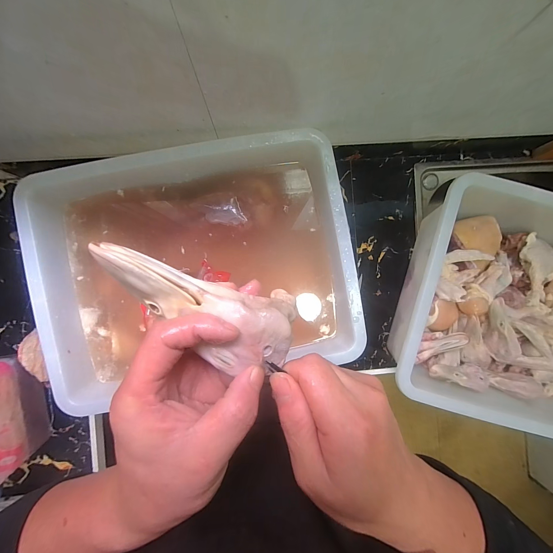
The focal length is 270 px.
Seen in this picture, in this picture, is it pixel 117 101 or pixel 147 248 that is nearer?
pixel 117 101

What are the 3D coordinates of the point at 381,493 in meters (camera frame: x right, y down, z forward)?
(0.057, 0.118, 0.147)

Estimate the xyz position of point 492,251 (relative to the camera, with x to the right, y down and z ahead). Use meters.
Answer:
(0.415, -0.049, 0.518)

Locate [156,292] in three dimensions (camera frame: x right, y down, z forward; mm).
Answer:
(-69, 9, 155)

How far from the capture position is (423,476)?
179mm

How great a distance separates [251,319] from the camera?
16.2 cm

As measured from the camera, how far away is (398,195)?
0.583 metres

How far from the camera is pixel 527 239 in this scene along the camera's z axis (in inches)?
20.35

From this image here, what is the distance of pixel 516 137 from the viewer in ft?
1.750

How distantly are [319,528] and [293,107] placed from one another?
0.435m

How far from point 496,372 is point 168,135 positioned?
735 millimetres

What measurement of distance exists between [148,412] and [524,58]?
0.507 meters

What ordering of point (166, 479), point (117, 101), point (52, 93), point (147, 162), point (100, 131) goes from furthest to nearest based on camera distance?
point (147, 162) > point (100, 131) > point (117, 101) > point (52, 93) > point (166, 479)

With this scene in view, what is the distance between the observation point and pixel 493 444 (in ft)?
4.106

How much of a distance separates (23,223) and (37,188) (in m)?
0.056

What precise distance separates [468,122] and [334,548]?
0.578 m

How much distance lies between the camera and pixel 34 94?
297mm

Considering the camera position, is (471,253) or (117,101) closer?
(117,101)

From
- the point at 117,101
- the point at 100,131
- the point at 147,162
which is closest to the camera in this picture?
the point at 117,101

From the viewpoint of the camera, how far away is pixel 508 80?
34.6 cm

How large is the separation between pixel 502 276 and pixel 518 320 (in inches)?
3.45

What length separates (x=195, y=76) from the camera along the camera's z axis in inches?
11.72

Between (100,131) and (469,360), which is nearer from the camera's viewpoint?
(100,131)
